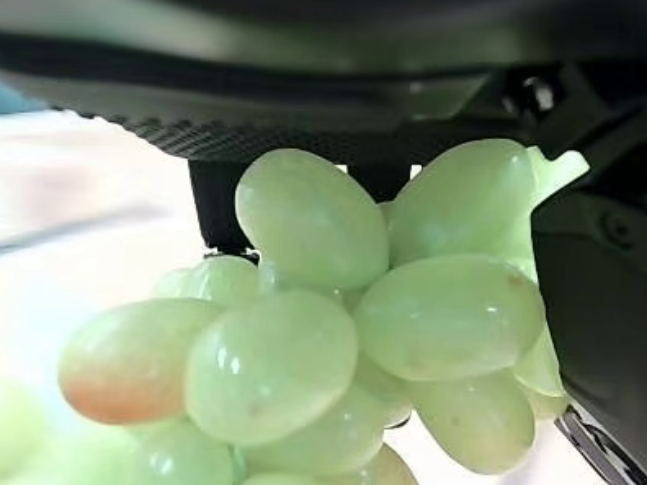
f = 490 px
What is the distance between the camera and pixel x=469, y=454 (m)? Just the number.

0.079

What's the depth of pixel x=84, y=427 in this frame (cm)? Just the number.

9.0

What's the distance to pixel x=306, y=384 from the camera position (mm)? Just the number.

70

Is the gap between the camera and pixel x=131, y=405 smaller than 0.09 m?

yes

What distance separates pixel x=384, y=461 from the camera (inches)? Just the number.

3.3

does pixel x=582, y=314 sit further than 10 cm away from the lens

no

